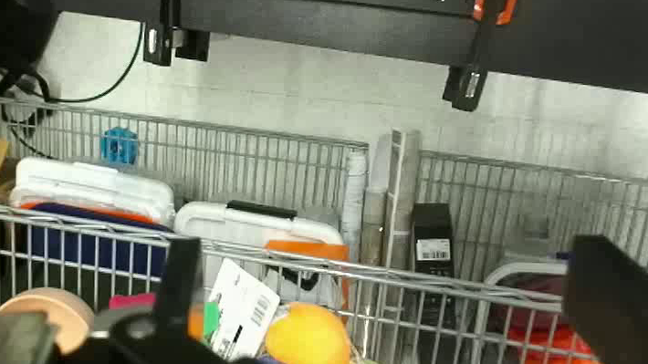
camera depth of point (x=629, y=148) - 1285 millimeters
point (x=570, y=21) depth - 529 millimeters
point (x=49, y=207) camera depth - 1117 millimeters
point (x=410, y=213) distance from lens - 1180 millimeters
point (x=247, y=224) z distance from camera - 1083 millimeters
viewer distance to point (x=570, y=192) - 1235 millimeters
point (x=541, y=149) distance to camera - 1306 millimeters
